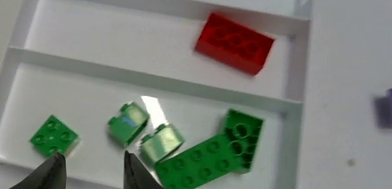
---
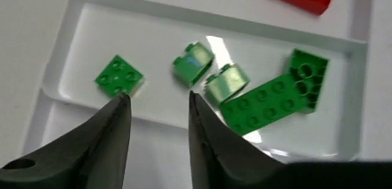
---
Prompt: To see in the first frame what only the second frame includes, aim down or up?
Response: Down.

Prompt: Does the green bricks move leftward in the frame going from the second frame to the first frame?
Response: Yes.

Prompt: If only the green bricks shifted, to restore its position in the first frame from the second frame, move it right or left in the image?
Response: Left.

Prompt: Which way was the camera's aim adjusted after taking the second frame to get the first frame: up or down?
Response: Up.

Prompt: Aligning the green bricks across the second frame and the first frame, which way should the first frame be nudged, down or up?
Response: Up.

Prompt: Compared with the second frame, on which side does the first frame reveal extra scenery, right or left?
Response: Right.

